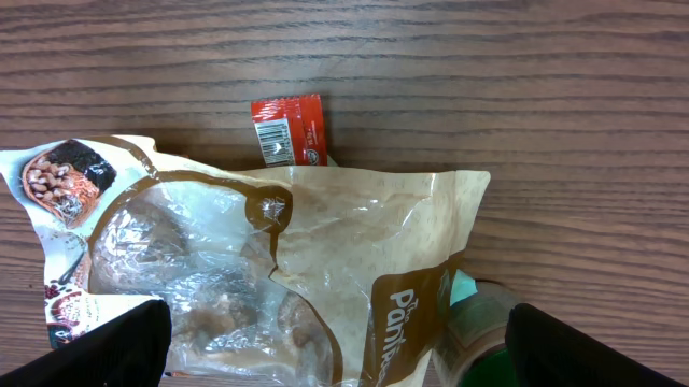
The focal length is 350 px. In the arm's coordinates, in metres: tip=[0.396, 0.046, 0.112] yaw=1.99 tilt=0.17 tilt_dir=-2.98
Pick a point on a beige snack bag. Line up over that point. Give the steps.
Beige snack bag: pixel (297, 258)
Going straight down, the gripper lands at: (336, 242)
Offset right in the picture ≈ -0.017 m
Offset up in the picture ≈ -0.010 m
Picture right, in the arm's axes = (cos(yaw), sin(yaw)) = (cos(1.99), sin(1.99)) = (-0.407, 0.913)
Picture up, in the arm's axes = (-sin(yaw), cos(yaw)) = (-0.913, -0.407)
Move = offset right · picture right + offset up · picture up = -0.017 · (-0.407, 0.913) + (-0.010) · (-0.913, -0.407) = (0.016, -0.011) m
New position = tip + move = (0.396, 0.046) + (0.016, -0.011) = (0.412, 0.035) m
Length of the move = √(0.016² + (-0.011)²) = 0.019 m
Lined up before the move (within 0.02 m)? 0.019 < 0.02, so yes
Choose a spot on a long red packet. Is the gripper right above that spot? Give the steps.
Long red packet: pixel (287, 117)
Going straight down, the gripper lands at: (336, 242)
Offset right in the picture ≈ -0.022 m
Offset up in the picture ≈ 0.049 m
Picture right, in the arm's axes = (cos(yaw), sin(yaw)) = (cos(1.99), sin(1.99)) = (-0.407, 0.913)
Picture up, in the arm's axes = (-sin(yaw), cos(yaw)) = (-0.913, -0.407)
Move = offset right · picture right + offset up · picture up = -0.022 · (-0.407, 0.913) + 0.049 · (-0.913, -0.407) = (-0.036, -0.040) m
New position = tip + move = (0.396, 0.046) + (-0.036, -0.040) = (0.360, 0.006) m
Length of the move = √((-0.036)² + (-0.040)²) = 0.054 m
Lined up (within 0.02 m)? 0.054 ≥ 0.02, so no
